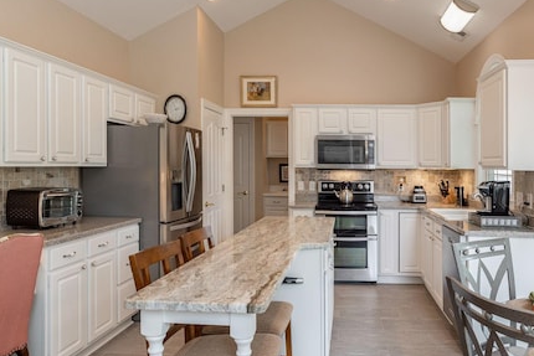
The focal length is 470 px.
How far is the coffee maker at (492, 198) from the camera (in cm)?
386.3
